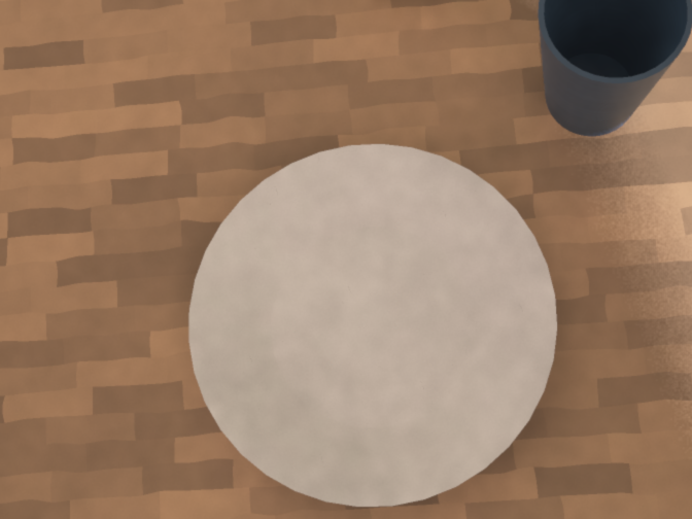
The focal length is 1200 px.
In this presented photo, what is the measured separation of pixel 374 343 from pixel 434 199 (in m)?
0.092

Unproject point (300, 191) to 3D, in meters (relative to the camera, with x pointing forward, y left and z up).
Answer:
(0.714, 0.027, 0.041)

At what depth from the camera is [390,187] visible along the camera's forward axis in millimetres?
714

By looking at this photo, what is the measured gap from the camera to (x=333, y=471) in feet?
2.211

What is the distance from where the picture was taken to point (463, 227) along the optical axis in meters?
0.706

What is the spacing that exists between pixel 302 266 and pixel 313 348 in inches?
1.98

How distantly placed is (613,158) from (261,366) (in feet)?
0.799

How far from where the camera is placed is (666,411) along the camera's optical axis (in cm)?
68.2

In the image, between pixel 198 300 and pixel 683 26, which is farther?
pixel 198 300

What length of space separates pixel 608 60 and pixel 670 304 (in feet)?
0.503

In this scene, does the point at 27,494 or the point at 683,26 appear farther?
the point at 27,494

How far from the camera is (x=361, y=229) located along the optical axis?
719 millimetres

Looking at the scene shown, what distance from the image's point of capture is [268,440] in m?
0.680

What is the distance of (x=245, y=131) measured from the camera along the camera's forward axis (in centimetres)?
74.4

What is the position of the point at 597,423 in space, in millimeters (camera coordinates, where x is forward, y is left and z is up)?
(684, -143, -93)

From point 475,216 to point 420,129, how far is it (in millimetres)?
70

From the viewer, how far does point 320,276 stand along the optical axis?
0.714 meters

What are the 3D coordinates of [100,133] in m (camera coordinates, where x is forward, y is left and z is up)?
(0.753, 0.154, 0.079)

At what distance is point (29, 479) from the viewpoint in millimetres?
704

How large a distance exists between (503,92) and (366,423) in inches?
8.62
